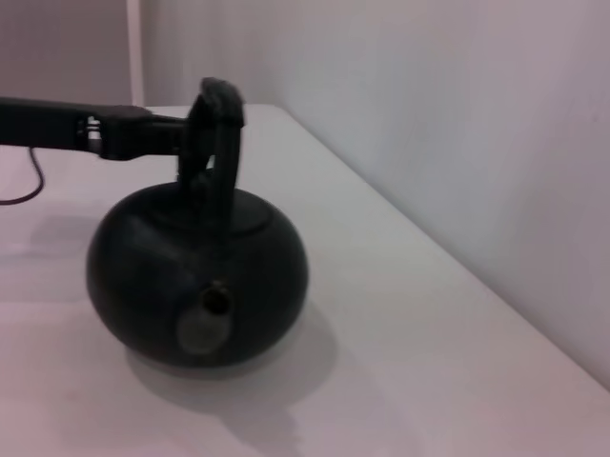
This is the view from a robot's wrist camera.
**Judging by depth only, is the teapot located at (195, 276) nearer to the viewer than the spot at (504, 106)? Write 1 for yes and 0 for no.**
1

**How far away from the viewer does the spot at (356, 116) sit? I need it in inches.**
Approx. 25 inches

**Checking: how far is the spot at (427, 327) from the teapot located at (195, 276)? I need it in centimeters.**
Approx. 19 centimeters

